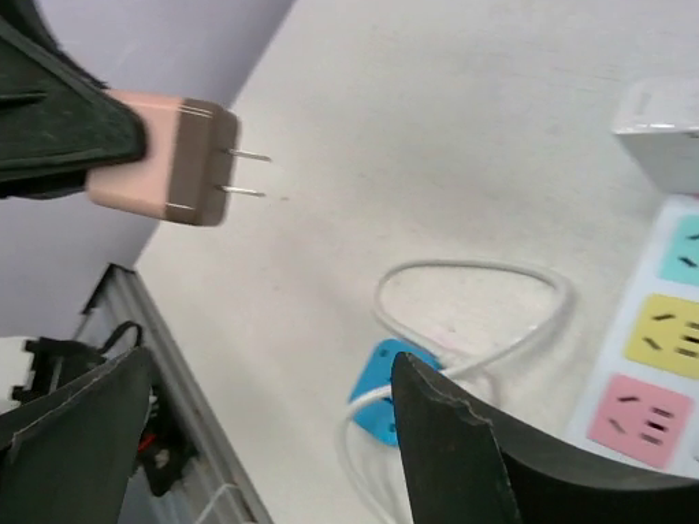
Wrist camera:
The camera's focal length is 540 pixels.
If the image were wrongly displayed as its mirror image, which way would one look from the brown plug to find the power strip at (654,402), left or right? left
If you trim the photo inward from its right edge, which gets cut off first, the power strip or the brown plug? the power strip
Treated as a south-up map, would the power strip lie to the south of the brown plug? no
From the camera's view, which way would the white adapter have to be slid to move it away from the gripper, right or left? right
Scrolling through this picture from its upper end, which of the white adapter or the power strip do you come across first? the white adapter
